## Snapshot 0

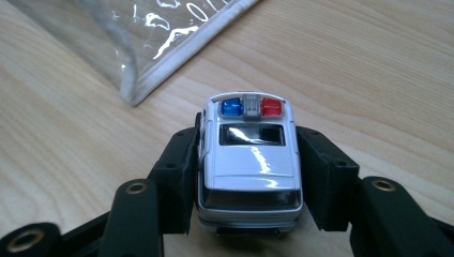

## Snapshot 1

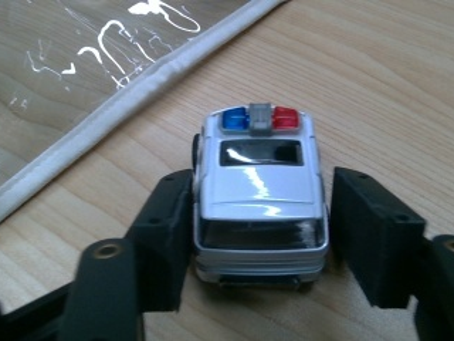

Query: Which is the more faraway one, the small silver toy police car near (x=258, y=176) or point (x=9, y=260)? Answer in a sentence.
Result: Looking at the small silver toy police car near (x=258, y=176) and point (x=9, y=260), the one further back is point (x=9, y=260).
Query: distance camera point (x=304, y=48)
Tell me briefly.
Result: The distance from the camera to point (x=304, y=48) is 15.7 centimetres.
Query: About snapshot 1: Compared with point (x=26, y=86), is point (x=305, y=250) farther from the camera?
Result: nope
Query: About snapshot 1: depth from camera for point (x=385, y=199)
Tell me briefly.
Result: Point (x=385, y=199) has a depth from the camera of 7.2 centimetres.
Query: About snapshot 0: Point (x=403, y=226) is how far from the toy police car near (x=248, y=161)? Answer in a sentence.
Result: distance from the toy police car near (x=248, y=161) to point (x=403, y=226) is roughly 4.1 centimetres
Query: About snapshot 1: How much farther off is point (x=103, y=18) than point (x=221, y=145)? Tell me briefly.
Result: Depth-wise, point (x=103, y=18) exceeds point (x=221, y=145) by 9.2 centimetres.
